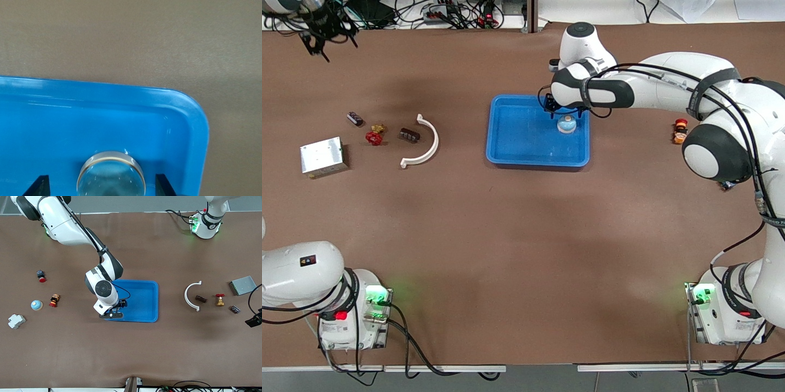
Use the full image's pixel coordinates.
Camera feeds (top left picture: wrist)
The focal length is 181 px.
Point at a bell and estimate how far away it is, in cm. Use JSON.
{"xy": [111, 186], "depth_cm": 14.2}
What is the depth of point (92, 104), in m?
0.162
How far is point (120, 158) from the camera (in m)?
0.161
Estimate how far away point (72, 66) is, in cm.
16.2
